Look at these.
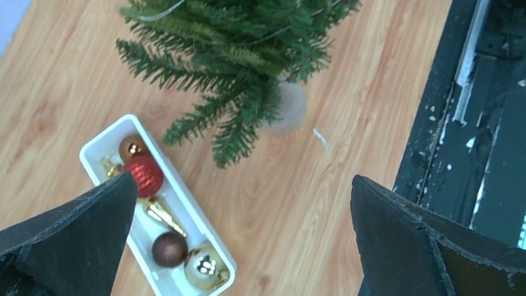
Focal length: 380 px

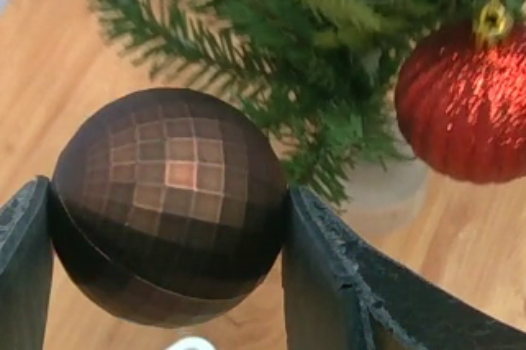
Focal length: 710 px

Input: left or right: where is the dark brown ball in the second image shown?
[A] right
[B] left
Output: B
